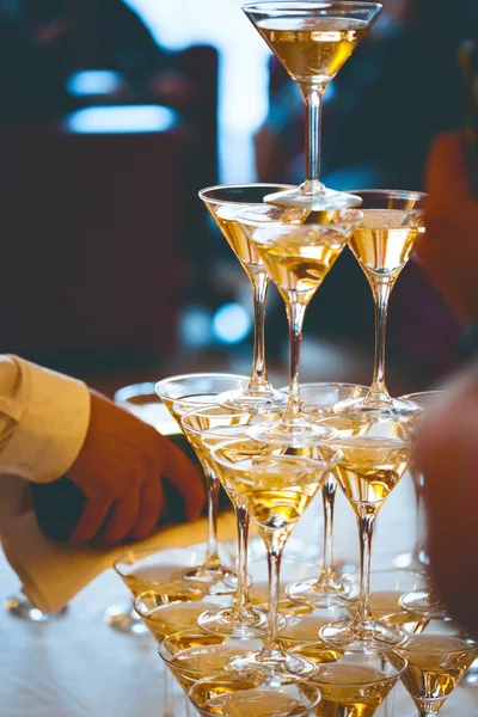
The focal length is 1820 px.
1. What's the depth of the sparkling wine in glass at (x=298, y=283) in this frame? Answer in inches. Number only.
55.0
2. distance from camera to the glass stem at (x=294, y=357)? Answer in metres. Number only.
1.425
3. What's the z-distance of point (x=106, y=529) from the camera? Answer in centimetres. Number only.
168.7
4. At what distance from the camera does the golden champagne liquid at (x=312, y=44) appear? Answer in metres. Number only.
1.437
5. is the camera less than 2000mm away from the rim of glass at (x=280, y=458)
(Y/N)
Y
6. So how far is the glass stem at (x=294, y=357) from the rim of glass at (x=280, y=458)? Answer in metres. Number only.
0.119
